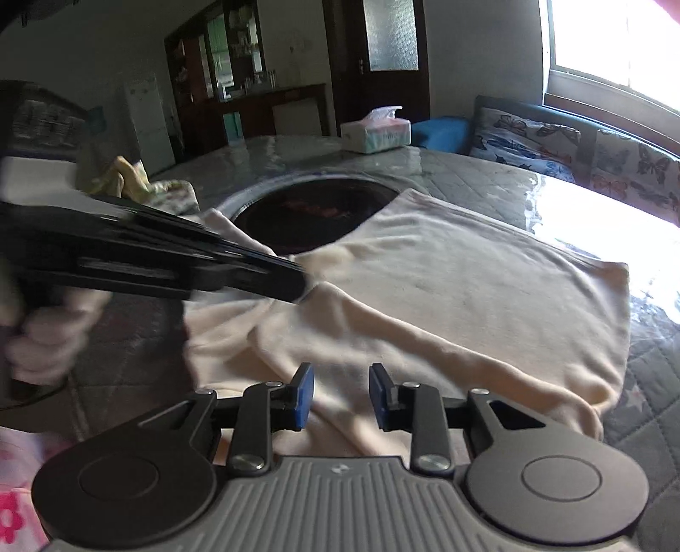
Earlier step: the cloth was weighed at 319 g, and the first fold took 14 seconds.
What is the distance between the camera and pixel (x=396, y=179) in millimetres? Digits only.

461

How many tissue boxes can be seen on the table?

Just one

Give the depth of the crumpled yellowish cloth at pixel (x=135, y=182) relative to the camera. [millimetres] Digits only.

494

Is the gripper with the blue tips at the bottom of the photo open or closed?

It is open, with a clear gap between its two tips.

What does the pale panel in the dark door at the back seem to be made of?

Textured, frosted glass

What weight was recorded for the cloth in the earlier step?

The cloth was recorded as weighing 319 g.

What's the depth to pixel (x=239, y=234) in millimetres? Digits only.

363

